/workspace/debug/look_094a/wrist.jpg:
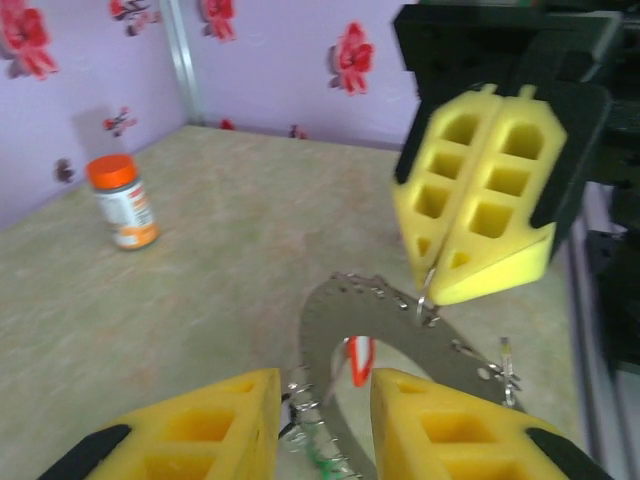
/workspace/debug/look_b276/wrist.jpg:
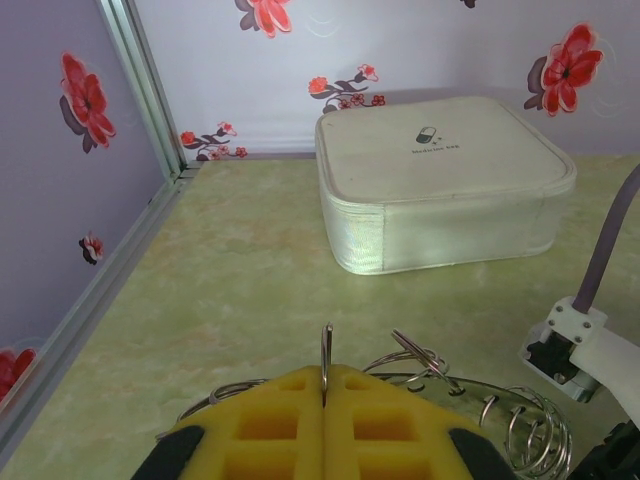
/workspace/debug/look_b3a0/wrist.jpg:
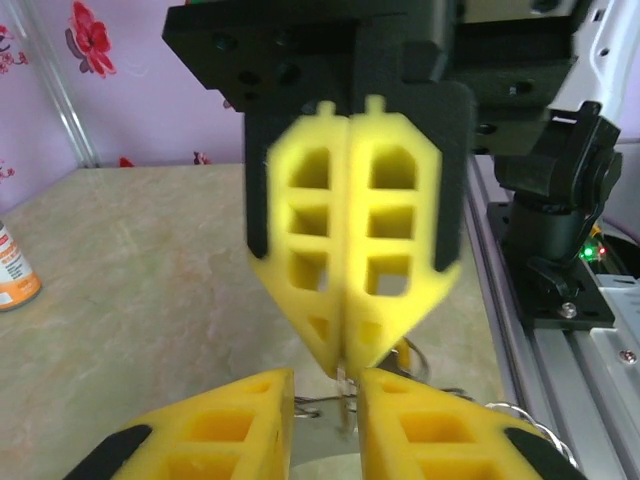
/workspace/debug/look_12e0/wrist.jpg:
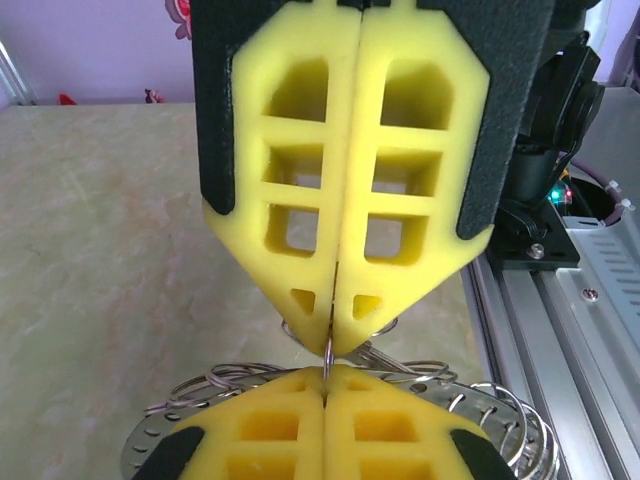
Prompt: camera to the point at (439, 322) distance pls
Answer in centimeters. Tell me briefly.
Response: Estimated at 29 cm.

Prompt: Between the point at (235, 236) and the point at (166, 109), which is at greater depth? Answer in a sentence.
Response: The point at (166, 109) is the farther one.

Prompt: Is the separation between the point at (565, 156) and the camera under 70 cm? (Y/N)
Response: Y

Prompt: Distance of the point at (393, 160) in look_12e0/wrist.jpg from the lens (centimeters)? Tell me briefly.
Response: 7 cm, roughly.

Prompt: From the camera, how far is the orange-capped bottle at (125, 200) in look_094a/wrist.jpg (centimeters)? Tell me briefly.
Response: Depth: 45 cm.

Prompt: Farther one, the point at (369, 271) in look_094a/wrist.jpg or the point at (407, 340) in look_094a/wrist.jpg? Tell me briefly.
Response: The point at (369, 271) in look_094a/wrist.jpg, I'd say.

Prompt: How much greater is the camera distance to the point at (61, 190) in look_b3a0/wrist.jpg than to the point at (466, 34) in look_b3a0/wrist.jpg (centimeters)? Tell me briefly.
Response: Just about 59 cm.

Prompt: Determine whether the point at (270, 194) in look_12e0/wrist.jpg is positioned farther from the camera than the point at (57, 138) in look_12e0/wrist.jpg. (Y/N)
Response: N

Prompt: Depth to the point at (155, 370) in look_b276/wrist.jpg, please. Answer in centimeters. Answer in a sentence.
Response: The camera is 35 cm from the point at (155, 370) in look_b276/wrist.jpg.

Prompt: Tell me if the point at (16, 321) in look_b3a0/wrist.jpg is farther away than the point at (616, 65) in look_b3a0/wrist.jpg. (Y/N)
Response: Y

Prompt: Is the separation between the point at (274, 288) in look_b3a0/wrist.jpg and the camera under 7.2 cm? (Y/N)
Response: N

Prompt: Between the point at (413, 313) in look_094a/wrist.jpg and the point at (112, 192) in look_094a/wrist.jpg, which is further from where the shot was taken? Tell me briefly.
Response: The point at (112, 192) in look_094a/wrist.jpg.

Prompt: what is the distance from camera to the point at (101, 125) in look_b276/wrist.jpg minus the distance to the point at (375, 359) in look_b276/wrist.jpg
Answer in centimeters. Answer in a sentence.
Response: Depth difference is 19 cm.

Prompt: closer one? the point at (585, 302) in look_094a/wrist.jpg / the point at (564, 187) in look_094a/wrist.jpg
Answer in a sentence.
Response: The point at (564, 187) in look_094a/wrist.jpg is closer.

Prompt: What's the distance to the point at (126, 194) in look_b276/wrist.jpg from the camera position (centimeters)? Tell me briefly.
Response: Approximately 59 cm.

